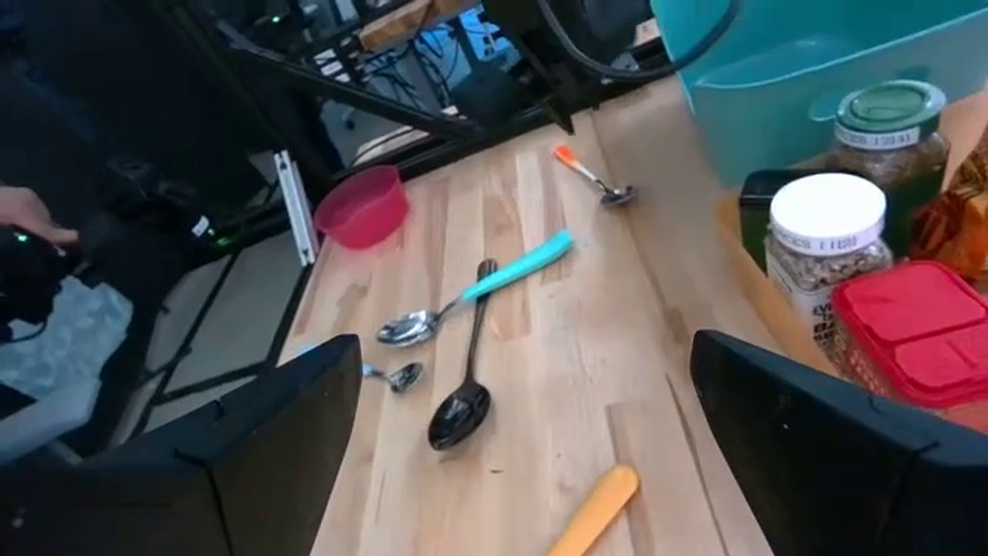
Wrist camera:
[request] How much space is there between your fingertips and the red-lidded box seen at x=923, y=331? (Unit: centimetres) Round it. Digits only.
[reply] 19
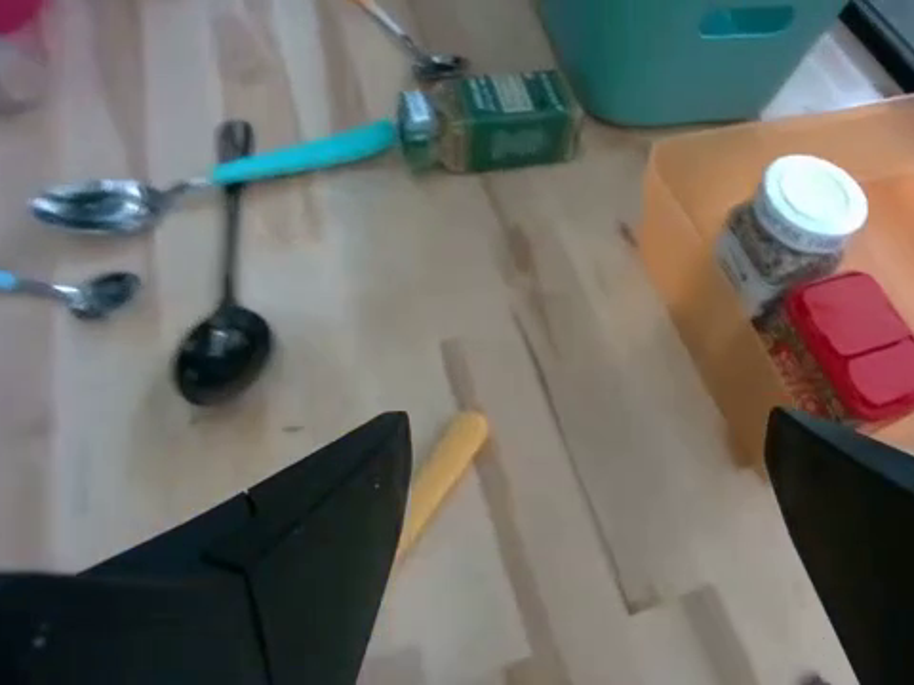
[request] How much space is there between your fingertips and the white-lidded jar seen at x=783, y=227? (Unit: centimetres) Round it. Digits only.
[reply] 18
